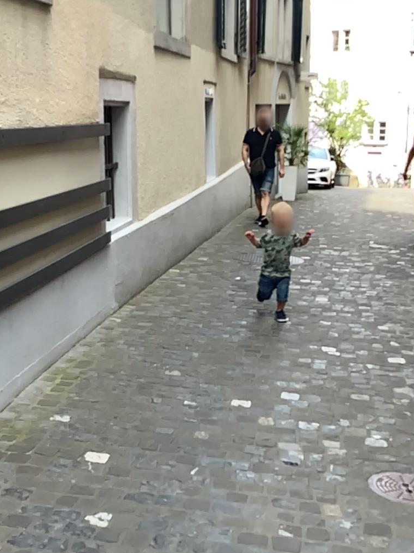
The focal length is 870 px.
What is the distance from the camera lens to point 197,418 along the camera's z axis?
13.4ft

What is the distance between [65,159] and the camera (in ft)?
16.1

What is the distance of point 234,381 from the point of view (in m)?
4.68

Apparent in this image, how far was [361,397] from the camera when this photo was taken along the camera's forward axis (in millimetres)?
4511

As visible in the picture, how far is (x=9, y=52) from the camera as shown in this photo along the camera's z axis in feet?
13.3

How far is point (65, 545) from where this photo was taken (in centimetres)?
279

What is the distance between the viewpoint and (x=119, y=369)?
4.76m

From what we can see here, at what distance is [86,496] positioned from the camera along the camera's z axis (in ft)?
10.4

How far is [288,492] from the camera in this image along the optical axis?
10.9 feet
